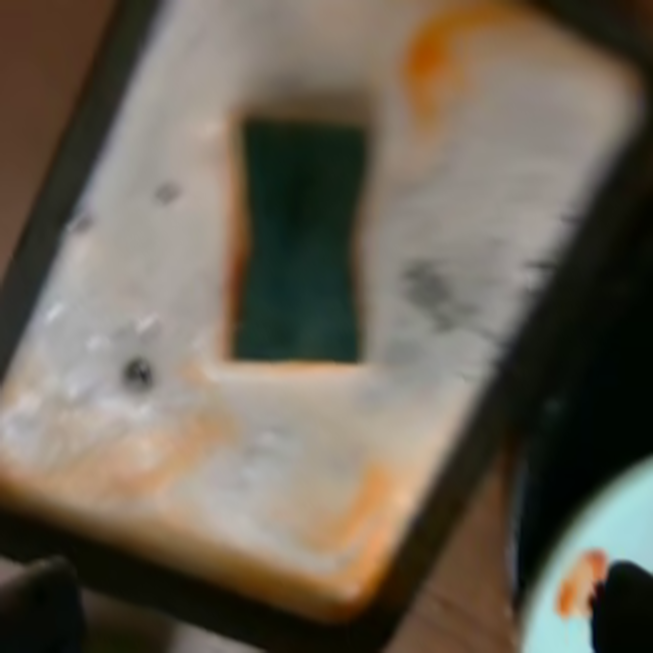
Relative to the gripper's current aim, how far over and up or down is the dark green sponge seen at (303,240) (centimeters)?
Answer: left 1.3 cm, up 0.5 cm
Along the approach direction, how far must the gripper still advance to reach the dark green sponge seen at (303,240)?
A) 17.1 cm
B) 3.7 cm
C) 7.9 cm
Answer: A
